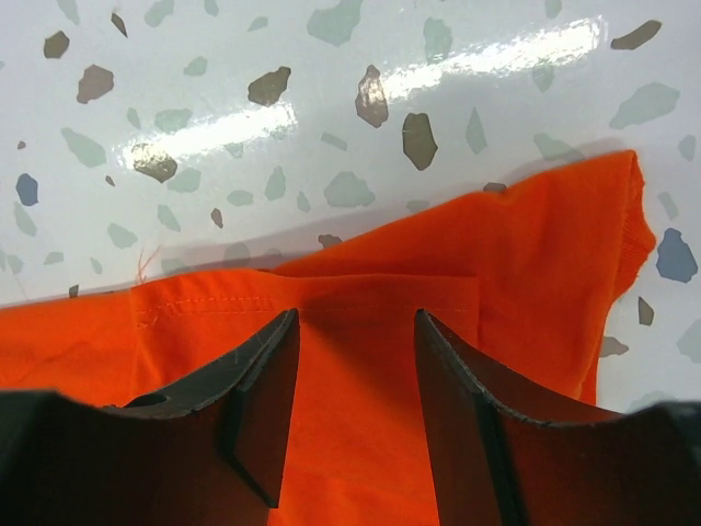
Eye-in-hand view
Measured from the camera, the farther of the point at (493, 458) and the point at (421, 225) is the point at (421, 225).
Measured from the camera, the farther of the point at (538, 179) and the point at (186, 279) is the point at (186, 279).
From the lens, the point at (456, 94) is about fifteen centimetres away.
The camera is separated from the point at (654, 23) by thirteen centimetres.
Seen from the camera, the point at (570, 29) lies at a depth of fourteen centimetres.
